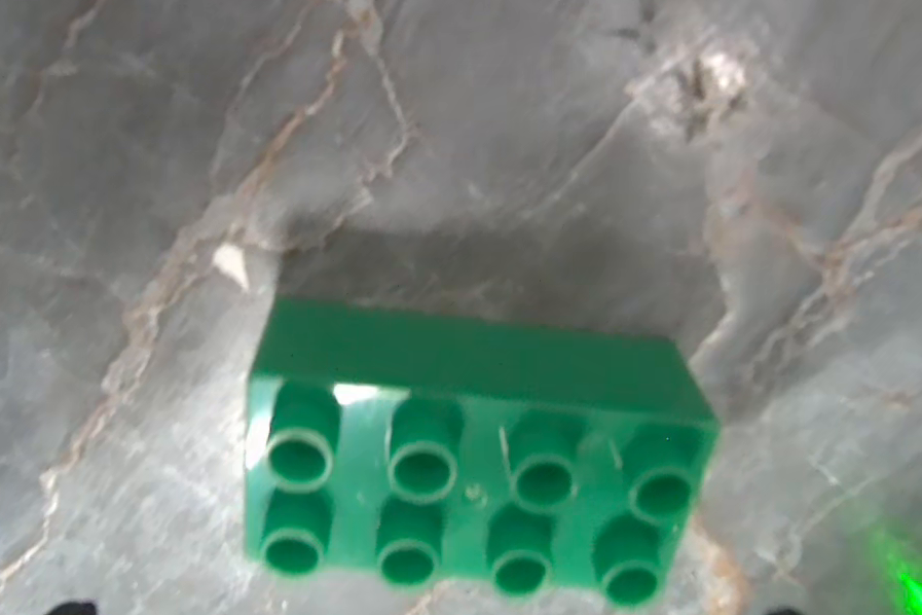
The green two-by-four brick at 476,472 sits 9.7 centimeters from the camera.
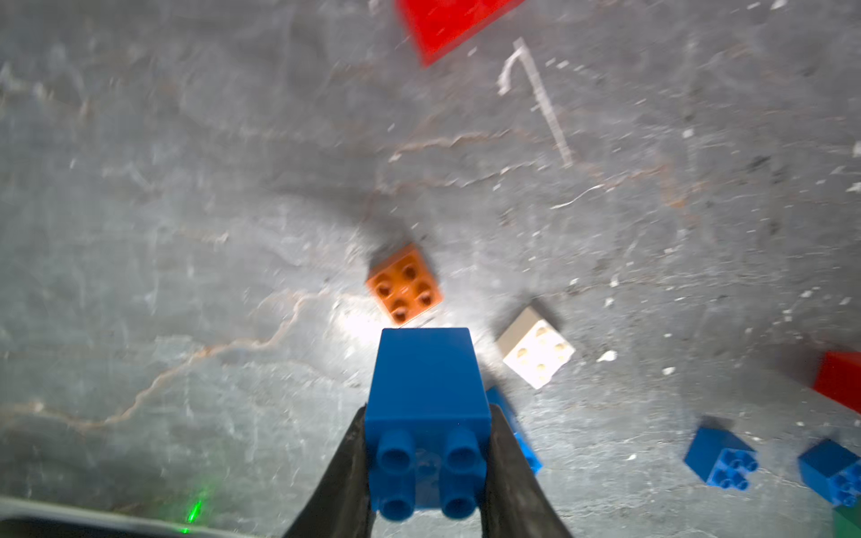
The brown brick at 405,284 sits 15.8 centimeters from the camera.
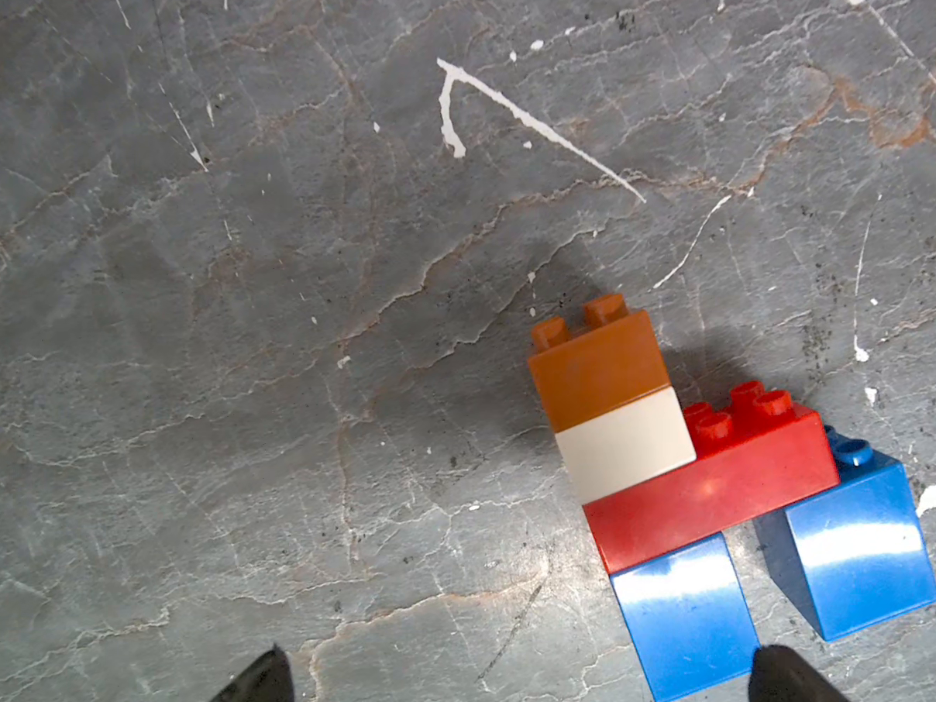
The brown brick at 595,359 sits 12.7 centimeters from the camera.
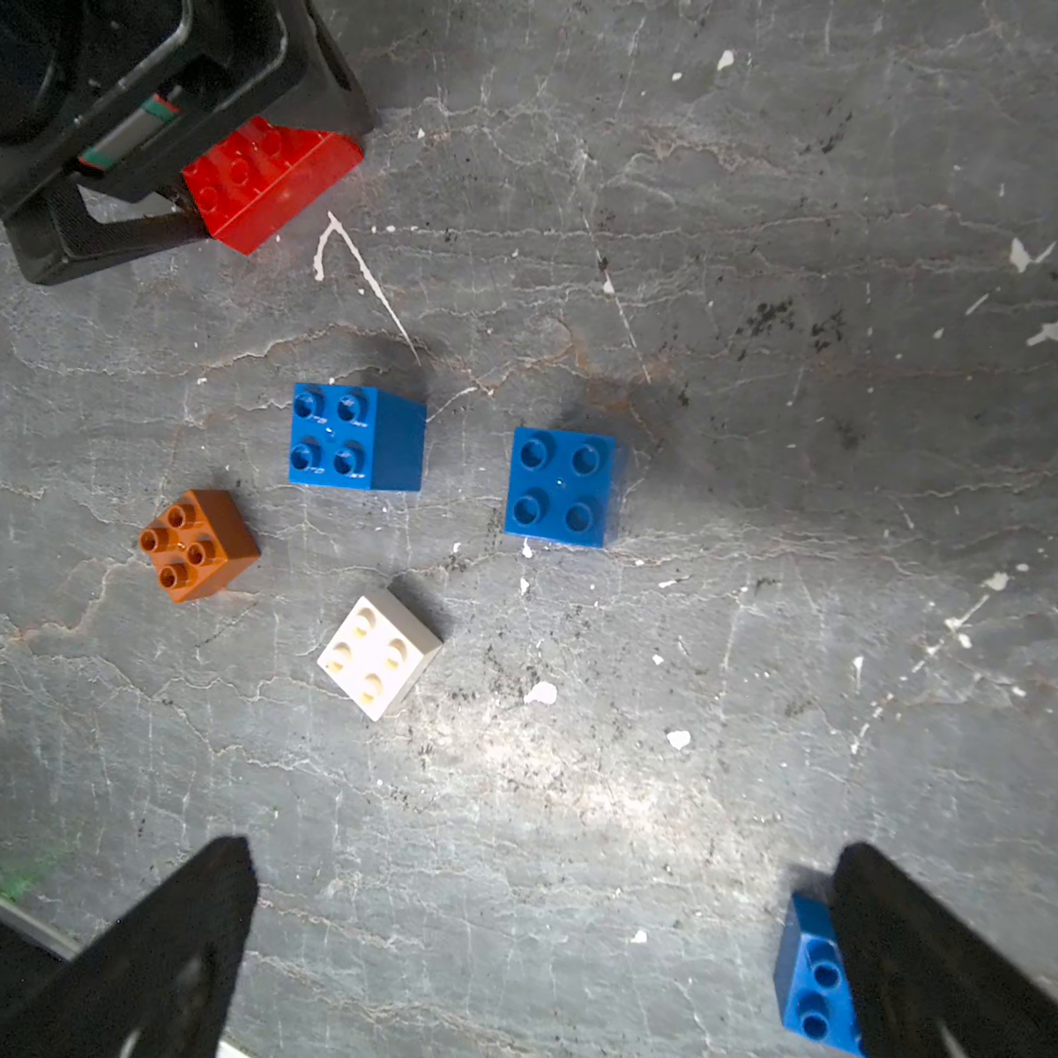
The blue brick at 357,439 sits 19.6 centimeters from the camera.
